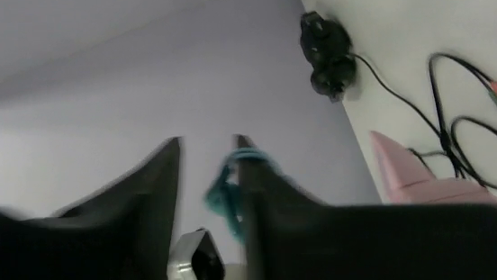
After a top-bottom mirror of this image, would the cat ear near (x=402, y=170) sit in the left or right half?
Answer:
Right.
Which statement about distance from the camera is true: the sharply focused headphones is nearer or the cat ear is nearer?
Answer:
The cat ear is nearer.
